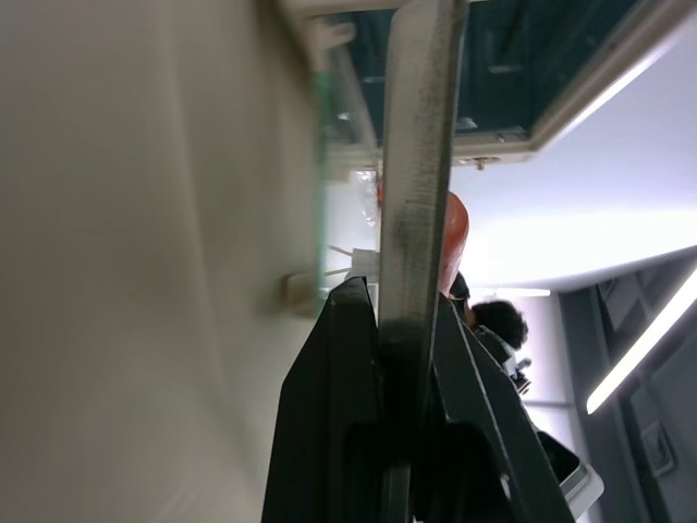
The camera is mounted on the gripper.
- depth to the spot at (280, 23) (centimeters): 20.8
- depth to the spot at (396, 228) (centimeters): 6.0
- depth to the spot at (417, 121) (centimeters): 5.7
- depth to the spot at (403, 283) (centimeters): 6.1
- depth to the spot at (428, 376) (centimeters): 6.3
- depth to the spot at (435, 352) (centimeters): 6.7
